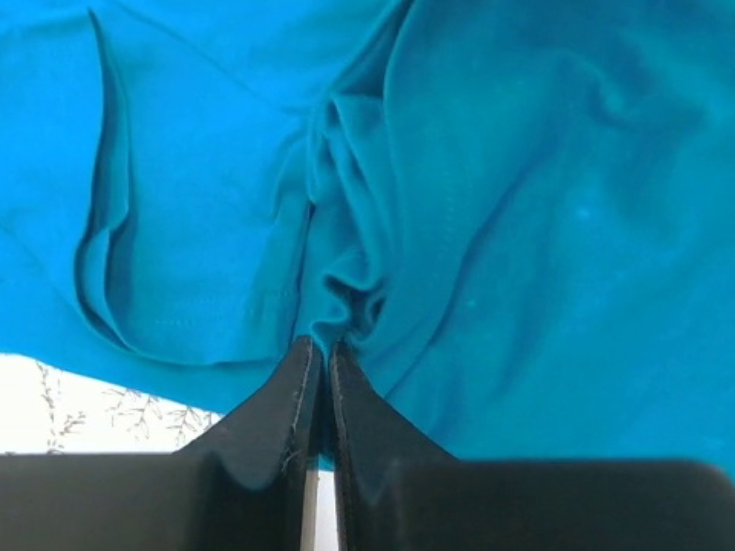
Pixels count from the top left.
Prompt: how far is it the point at (x=52, y=400) to the point at (x=227, y=74)
In inches, please.
Response: Close to 4.9 inches.

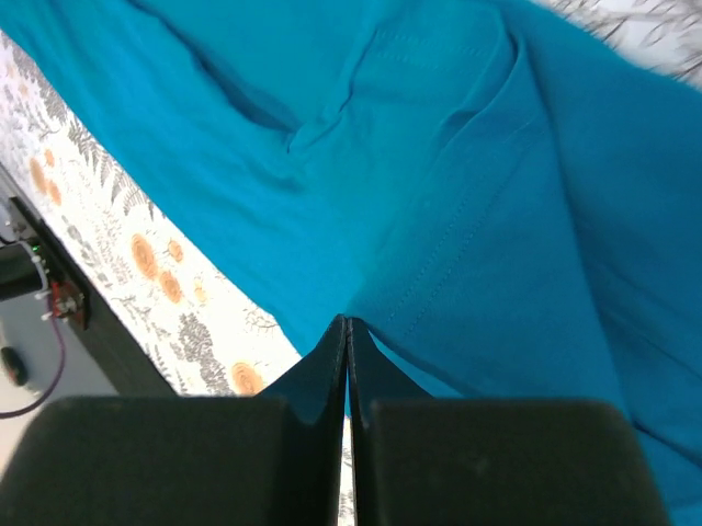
Prompt: how far is it the point at (x=585, y=169) to the point at (x=436, y=362)
In inches, please.
Response: Close to 3.2 inches.

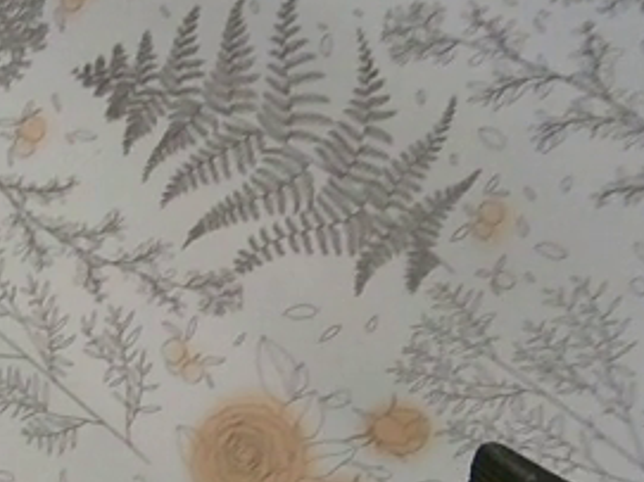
Prompt: how far is it the point at (x=217, y=169) to the point at (x=269, y=243)
In inches, please.
Response: Close to 1.4 inches.

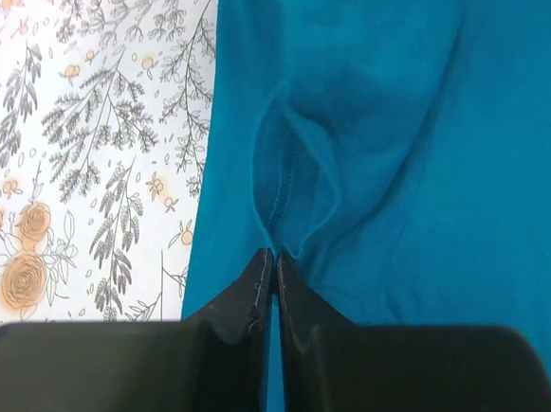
Prompt: how far is it the point at (x=110, y=199) to the point at (x=4, y=38)
In inches, please.
Response: Close to 7.7 inches.

